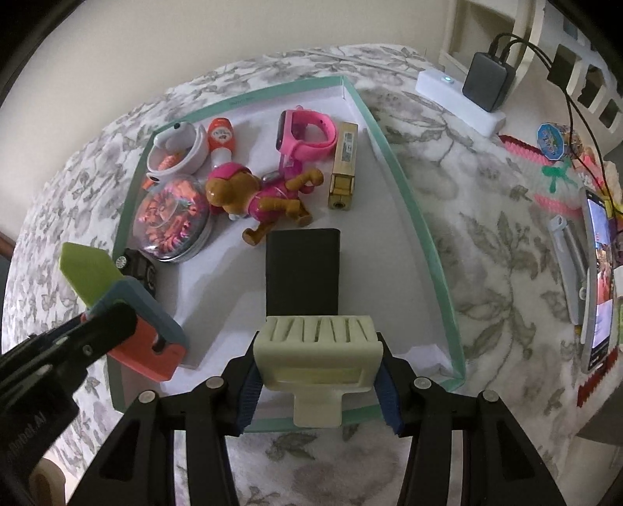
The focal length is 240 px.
How far away from the viewer does the surface at (346,398) sit?
About 12.9 cm.
Is the surface at (238,196) at less than 20 cm from the camera?
Yep.
Which is the far one, the surface at (160,366) or the surface at (301,366)?
the surface at (160,366)
Which is nearer to us in this shot, the surface at (318,359) or the surface at (484,264)?
The closer one is the surface at (318,359).
The surface at (168,181) is less than 28 cm from camera, true?
Yep.
